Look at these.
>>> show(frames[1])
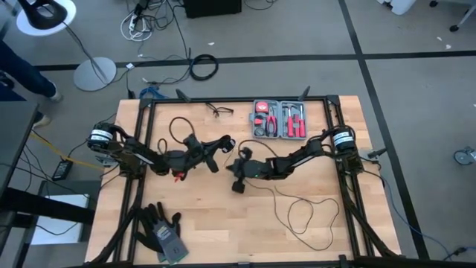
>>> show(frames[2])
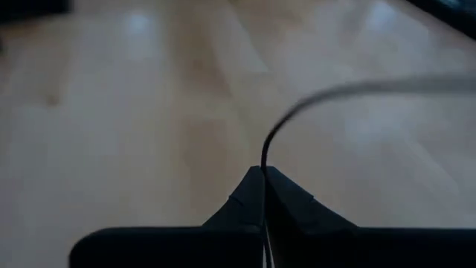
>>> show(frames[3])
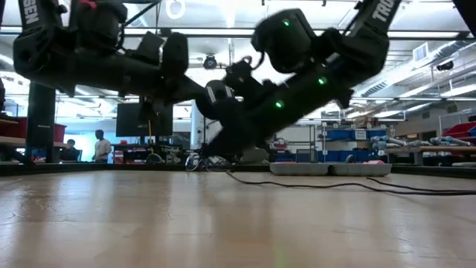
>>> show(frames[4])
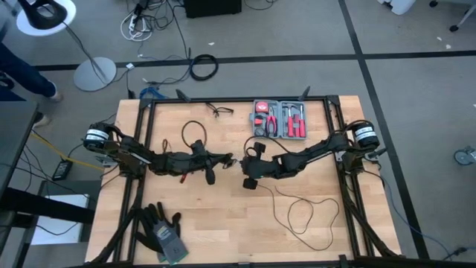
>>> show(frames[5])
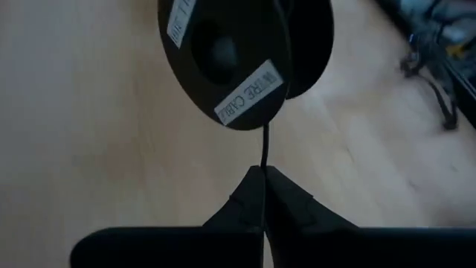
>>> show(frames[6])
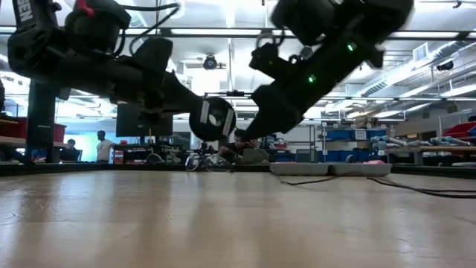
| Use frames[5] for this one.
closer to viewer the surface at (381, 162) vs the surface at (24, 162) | the surface at (24, 162) |
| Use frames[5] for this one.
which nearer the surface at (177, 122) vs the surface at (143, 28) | the surface at (177, 122) |
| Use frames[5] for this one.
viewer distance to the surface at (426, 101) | 28.3 cm |
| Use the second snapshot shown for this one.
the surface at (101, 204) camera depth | 13.3 cm |
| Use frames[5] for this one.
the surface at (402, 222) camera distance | 19.3 cm |
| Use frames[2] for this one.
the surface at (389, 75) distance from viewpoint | 24.1 cm |
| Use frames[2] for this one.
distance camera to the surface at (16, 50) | 22.0 cm |
